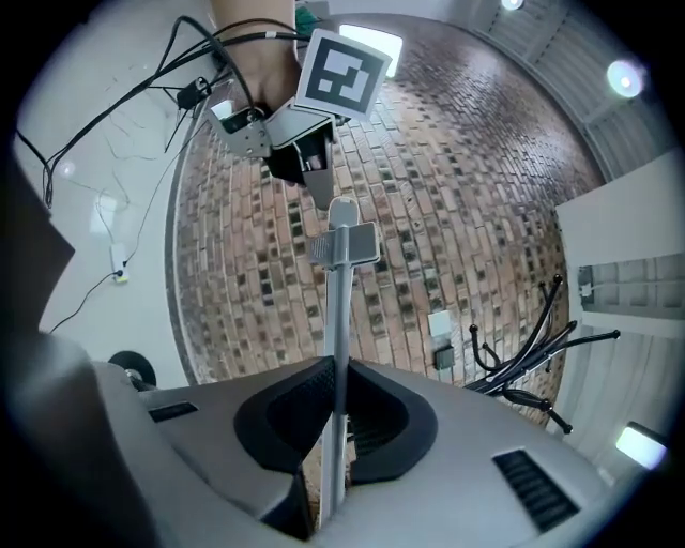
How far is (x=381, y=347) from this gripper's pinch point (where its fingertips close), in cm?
58.6

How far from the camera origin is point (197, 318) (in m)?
0.711

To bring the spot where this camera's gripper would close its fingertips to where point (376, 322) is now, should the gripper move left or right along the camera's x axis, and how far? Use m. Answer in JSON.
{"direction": "right", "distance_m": 0.146}

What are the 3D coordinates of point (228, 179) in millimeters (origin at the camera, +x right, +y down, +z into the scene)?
(-630, -533, 729)

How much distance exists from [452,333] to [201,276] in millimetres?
1242

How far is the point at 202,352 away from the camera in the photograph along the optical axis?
702mm

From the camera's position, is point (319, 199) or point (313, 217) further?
point (313, 217)

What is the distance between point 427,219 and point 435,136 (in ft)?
1.683

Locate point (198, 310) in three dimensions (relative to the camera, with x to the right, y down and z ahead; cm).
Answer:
(-77.7, 20.1, 71.1)

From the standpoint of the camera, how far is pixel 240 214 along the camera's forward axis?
70.6 cm

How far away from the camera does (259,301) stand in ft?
2.212

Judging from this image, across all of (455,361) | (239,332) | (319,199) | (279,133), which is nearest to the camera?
(279,133)

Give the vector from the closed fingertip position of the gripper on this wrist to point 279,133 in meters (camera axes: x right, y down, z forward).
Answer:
(-0.047, -0.179, 0.007)

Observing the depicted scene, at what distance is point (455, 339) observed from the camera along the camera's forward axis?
1.906 ft

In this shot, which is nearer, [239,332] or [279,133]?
[279,133]

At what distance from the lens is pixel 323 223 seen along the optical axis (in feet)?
2.165

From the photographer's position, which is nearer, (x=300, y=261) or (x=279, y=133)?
(x=279, y=133)

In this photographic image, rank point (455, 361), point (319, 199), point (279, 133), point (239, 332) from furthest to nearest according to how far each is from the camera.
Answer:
point (239, 332)
point (455, 361)
point (319, 199)
point (279, 133)

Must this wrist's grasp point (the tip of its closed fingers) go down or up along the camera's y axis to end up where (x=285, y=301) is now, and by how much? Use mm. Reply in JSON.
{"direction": "down", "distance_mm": 61}

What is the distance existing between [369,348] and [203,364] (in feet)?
3.073

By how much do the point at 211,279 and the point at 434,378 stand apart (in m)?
1.159

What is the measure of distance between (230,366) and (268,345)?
291 millimetres

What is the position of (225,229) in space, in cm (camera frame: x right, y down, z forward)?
(-58.7, -22.7, 71.1)

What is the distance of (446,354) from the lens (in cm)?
56.9

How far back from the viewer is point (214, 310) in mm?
699

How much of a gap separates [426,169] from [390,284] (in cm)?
56.2

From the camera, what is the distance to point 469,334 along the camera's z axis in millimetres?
576
